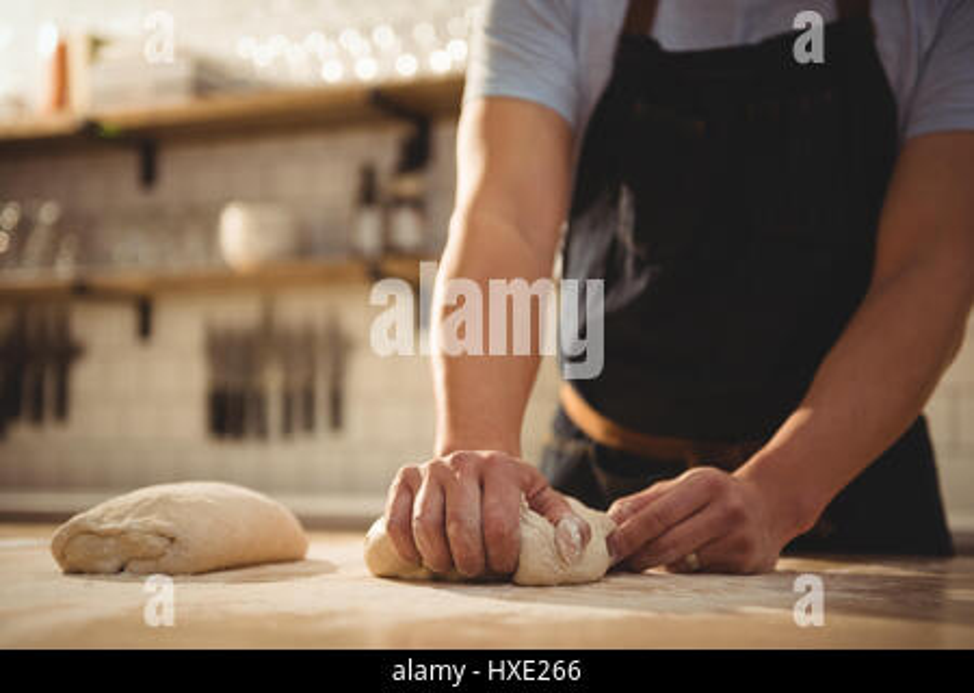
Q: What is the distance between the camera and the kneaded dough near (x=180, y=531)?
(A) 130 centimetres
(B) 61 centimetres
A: A
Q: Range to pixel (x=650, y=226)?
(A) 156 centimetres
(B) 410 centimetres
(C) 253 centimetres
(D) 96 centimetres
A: A
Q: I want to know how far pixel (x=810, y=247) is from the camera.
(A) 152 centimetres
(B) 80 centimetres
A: A
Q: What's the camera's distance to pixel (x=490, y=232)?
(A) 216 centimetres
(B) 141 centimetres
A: B
